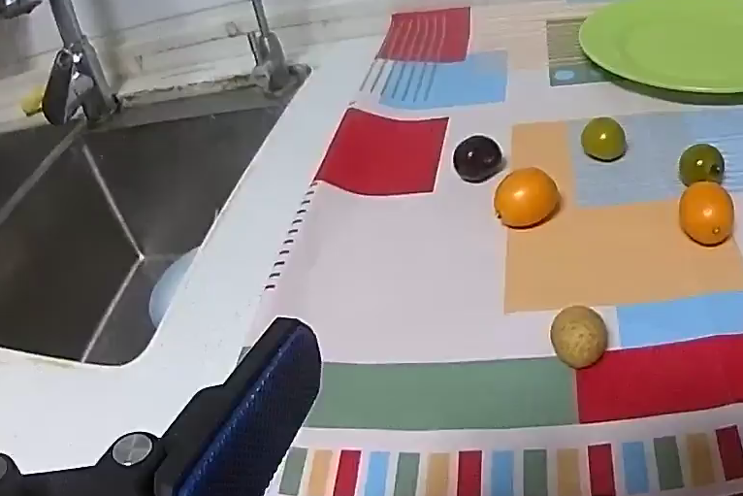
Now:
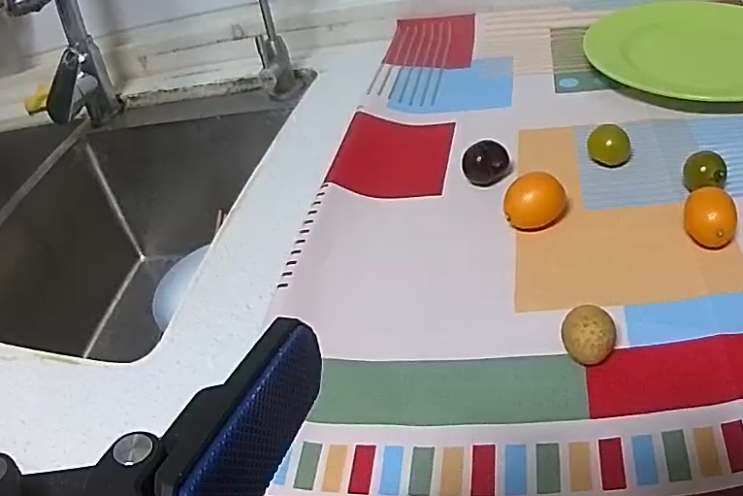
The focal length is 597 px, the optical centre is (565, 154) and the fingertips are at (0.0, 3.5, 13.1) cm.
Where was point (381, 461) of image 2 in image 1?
[366, 467]
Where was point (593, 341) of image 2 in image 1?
[582, 344]
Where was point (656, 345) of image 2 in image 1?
[649, 346]
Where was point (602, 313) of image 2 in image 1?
[593, 314]
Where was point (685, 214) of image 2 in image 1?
[680, 209]
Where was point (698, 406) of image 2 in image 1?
[692, 410]
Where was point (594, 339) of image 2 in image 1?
[584, 341]
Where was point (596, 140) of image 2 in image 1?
[590, 134]
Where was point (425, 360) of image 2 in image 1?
[412, 363]
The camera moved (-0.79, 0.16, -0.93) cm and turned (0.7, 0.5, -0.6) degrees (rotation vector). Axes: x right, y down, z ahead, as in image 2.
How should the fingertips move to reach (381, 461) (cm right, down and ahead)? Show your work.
Same point in image 1: (366, 467)
Lens distortion: too large to triangulate
Depth: about 22.4 cm
Right of the camera: about -7.9 cm
Down from the camera: about 13.2 cm
Offset = (right, down, depth) - fingertips = (-7.9, 13.2, 22.4) - (0.0, 3.5, 13.1) = (-7.9, 9.7, 9.3) cm
Would closing now pinch that exact spot? no
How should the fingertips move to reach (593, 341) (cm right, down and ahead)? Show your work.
Same point in image 1: (582, 344)
Lens distortion: small
With the camera's turn undone = (582, 344) rotated by (-0.7, -0.5, 0.6) degrees = (575, 352)
Parallax in x = 575 - 593 = -18 px
Pixels from centre = 575 - 565 = 10 px
Depth = (focal length * move right - pixels from centre * move ahead) / parallax = (597 * (-0.79) - 10 * (-0.93)) / (-18) = (-471.63 - (-9.3)) / (-18) = -462.33 / (-18) = 25.7 cm
Right of the camera: about 1.2 cm
Down from the camera: about 8.3 cm
Offset = (right, down, depth) - fingertips = (1.2, 8.3, 25.7) - (0.0, 3.5, 13.1) = (1.2, 4.8, 12.6) cm
Would closing now pinch that exact spot? no
